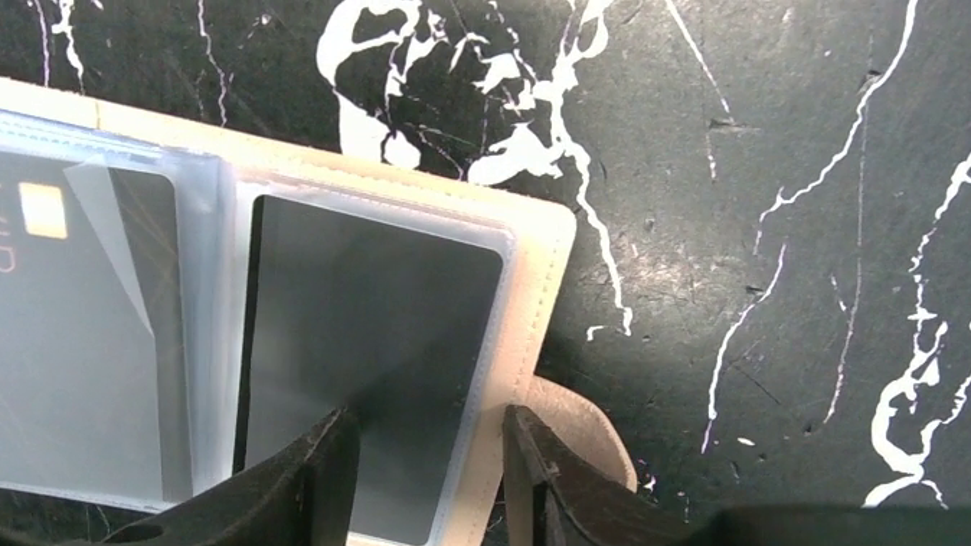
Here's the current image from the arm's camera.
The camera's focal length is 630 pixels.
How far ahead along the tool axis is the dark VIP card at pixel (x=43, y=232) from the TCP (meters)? 0.027 m
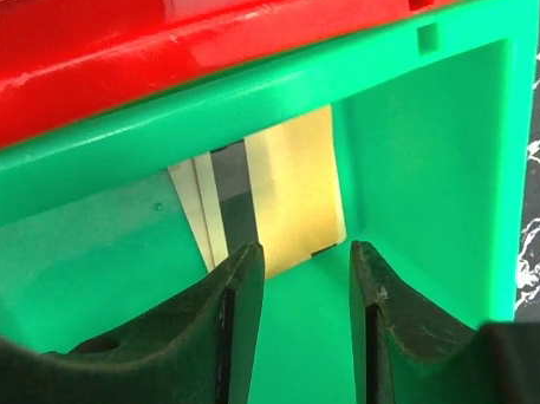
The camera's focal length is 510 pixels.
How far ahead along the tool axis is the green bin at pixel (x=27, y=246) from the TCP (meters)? 0.006 m
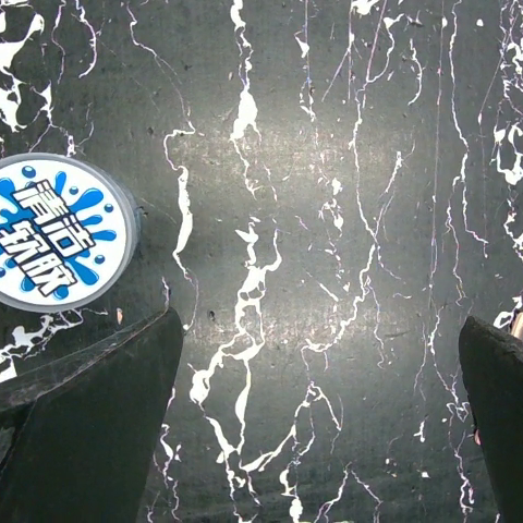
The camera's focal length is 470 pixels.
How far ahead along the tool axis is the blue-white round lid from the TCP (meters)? 0.044 m
